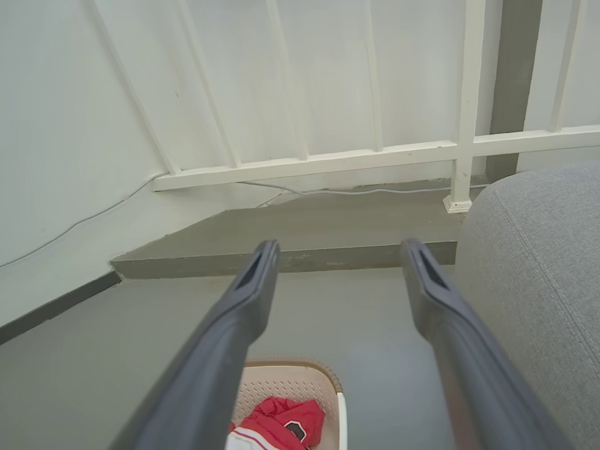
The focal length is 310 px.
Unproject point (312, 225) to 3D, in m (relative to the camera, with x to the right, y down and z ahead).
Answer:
(0.039, 0.000, 0.869)

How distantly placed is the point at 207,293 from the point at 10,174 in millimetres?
529

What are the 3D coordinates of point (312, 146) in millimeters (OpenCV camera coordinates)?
(43, -259, 1006)

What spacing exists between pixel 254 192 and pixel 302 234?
333mm

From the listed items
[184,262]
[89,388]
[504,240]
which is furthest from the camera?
[184,262]

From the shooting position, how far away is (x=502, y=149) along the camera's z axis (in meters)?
0.670

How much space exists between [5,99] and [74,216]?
0.982 ft

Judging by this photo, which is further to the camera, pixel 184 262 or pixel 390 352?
pixel 184 262

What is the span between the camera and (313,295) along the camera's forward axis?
73.6 centimetres

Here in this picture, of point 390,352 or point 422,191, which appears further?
point 422,191

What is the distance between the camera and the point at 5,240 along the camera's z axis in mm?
780

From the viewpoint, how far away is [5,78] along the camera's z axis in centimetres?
67.4

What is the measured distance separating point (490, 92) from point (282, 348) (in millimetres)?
891

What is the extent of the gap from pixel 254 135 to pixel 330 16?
1.361 ft

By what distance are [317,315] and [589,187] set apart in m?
0.531

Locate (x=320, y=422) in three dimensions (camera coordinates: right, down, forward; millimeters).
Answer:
(31, 294, 452)

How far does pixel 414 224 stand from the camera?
768 mm

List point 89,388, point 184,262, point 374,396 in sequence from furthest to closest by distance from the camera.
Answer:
1. point 184,262
2. point 89,388
3. point 374,396

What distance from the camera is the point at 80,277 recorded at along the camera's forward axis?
0.913 metres

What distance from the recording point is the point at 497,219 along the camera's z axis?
0.361 meters

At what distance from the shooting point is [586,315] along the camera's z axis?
217 mm

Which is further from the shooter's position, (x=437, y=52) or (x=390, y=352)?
(x=437, y=52)

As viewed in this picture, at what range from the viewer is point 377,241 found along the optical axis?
74.3 cm
